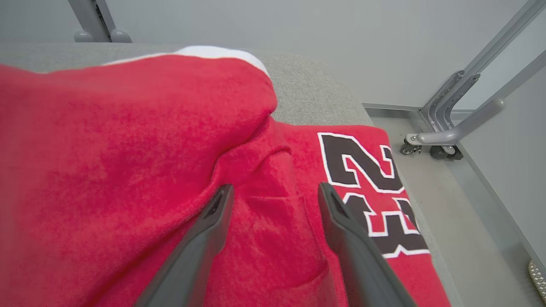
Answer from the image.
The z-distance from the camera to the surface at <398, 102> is 71 cm.
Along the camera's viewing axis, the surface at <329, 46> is 53 cm out.
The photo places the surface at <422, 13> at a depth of 48 cm.
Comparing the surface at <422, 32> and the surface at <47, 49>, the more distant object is the surface at <422, 32>.
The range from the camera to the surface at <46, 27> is 41 cm.
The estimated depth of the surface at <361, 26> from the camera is 50 cm.
